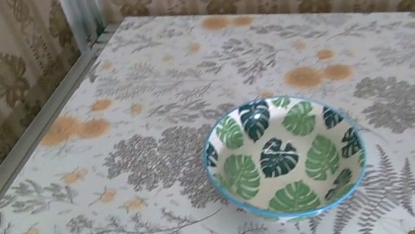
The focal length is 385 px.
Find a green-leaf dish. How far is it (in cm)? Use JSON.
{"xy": [285, 155], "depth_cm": 34.7}
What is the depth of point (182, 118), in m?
0.416
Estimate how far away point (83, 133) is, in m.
0.413
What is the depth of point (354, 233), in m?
0.298
